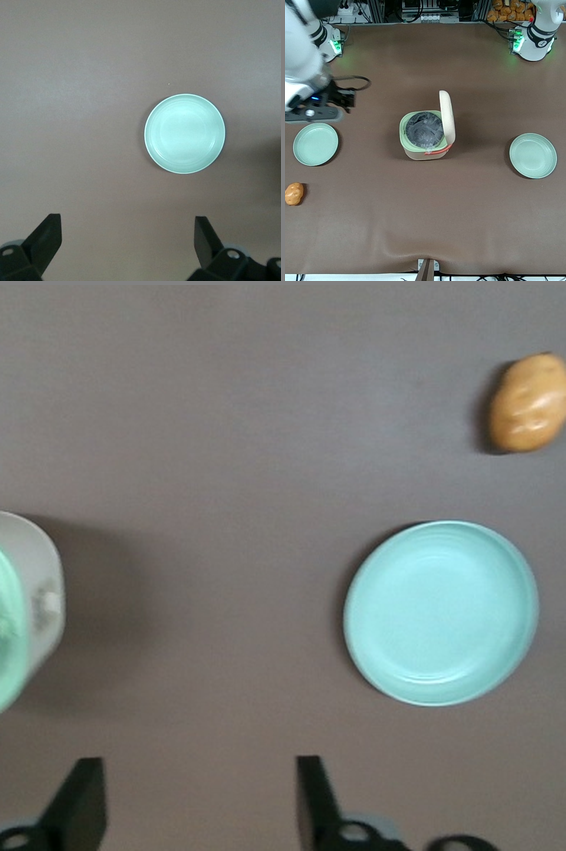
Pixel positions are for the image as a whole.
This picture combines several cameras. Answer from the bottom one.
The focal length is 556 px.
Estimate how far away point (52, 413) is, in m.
0.545
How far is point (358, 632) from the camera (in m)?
0.579
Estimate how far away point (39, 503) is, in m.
0.562
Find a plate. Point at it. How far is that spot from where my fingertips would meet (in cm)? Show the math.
Where the fingertips would meet: pixel (204, 766), depth ≈ 15.5 cm
Plate: pixel (442, 611), depth ≈ 58.7 cm
Ahead = object depth - fingertip depth = 58.7 - 15.5 = 43.2 cm
Right of the fingertips ≈ 22.7 cm
Down from the fingertips ≈ -1.5 cm
Straight-line distance = √(ahead² + right² + down²) = √(43.2² + 22.7² + (-1.5)²) = 48.8 cm
